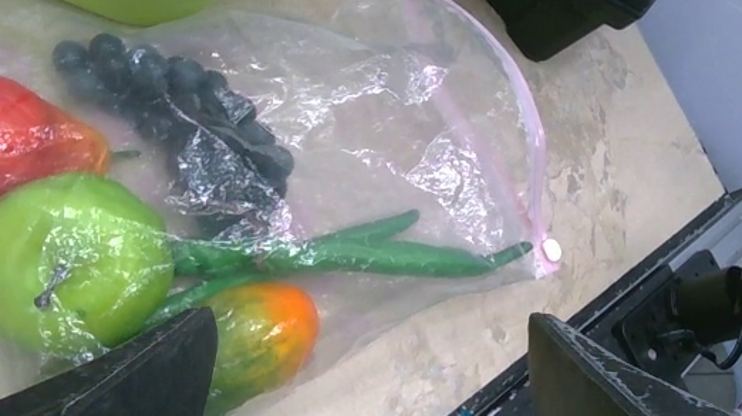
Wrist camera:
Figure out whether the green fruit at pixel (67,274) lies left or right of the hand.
Looks like left.

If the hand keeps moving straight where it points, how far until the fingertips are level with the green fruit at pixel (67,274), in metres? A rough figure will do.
Close to 0.06 m.

